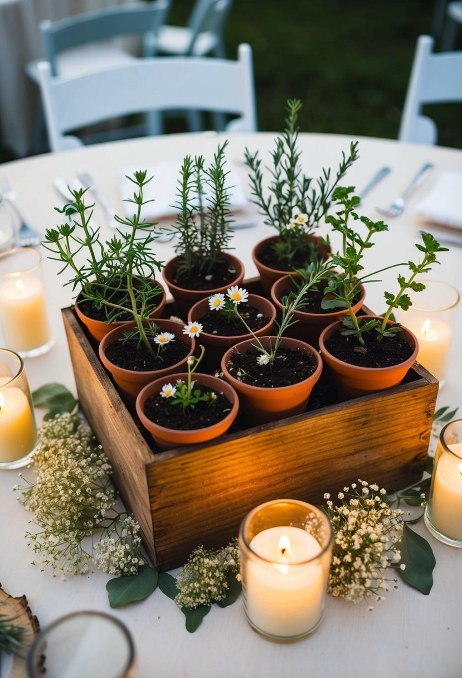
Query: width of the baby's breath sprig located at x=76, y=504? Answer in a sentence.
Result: The physical width of the baby's breath sprig located at x=76, y=504 comes out to 84 millimeters.
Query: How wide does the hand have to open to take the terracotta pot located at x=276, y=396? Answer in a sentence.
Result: Width-wise, the terracotta pot located at x=276, y=396 comes in at 79 millimeters.
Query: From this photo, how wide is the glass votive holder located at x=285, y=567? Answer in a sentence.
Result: To fit around the glass votive holder located at x=285, y=567, the fingers should spread 74 millimeters.
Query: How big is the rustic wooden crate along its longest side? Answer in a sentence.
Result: Tip to tip, the rustic wooden crate measures about 287 millimeters.
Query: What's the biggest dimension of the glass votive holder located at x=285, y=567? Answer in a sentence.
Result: The real-world length of the glass votive holder located at x=285, y=567 comes to approximately 119 millimeters.
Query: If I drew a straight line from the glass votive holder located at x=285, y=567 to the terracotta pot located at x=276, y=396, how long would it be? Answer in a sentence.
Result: The estimated distance from the terracotta pot located at x=276, y=396 to the glass votive holder located at x=285, y=567 is 157 millimeters.
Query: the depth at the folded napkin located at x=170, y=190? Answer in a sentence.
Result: The distance between the lens and the folded napkin located at x=170, y=190 is 1424 millimeters.
